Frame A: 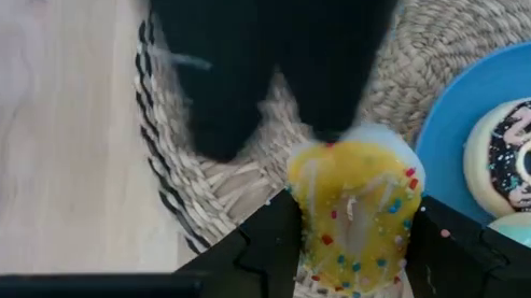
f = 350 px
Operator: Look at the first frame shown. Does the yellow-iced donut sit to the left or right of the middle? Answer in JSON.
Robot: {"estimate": "right"}
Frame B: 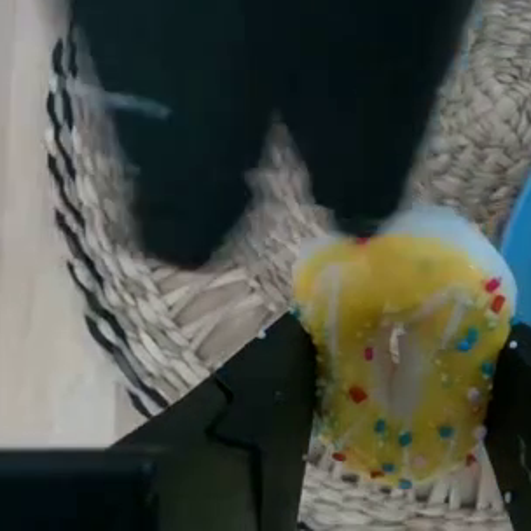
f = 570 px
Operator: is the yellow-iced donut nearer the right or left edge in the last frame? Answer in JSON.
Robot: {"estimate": "right"}
